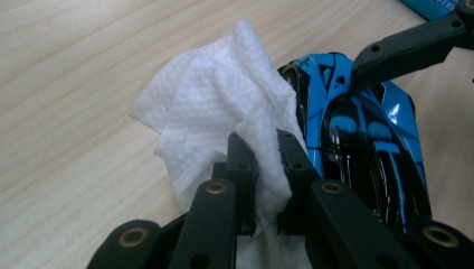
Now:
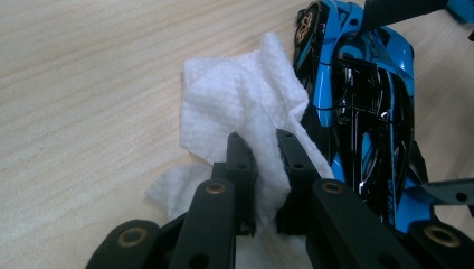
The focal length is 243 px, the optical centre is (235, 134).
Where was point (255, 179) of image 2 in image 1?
on the gripper
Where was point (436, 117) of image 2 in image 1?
[449, 163]
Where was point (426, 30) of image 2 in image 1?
hidden
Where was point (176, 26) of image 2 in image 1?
[131, 119]
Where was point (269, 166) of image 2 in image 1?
moved
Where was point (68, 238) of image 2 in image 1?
out of view
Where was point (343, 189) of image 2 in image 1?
on the gripper
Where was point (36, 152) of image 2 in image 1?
out of view
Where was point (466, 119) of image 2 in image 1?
out of view
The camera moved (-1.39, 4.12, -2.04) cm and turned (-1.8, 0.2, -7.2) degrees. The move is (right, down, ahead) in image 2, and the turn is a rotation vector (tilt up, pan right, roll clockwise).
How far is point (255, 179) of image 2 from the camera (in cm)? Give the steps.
Same point in image 1: it moves with the camera, so can't triangulate
Depth by eye ≈ 7.6 cm
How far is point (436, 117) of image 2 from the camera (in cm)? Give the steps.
Same point in image 1: (449, 163)
Lens distortion: small
Corrected for the turn = (449, 163) rotated by (1.8, -0.2, 7.2) degrees = (442, 182)
Shift in y = 182 - 117 = 65 px
Pixels from centre = 182 - 134 = 48 px
Depth = (focal length * move down - pixels from centre * move ahead) / shift = (243 * 4.12 - 48 * (-2.04)) / 65 = (1001.16 - (-97.92)) / 65 = 1099.08 / 65 = 16.9 cm
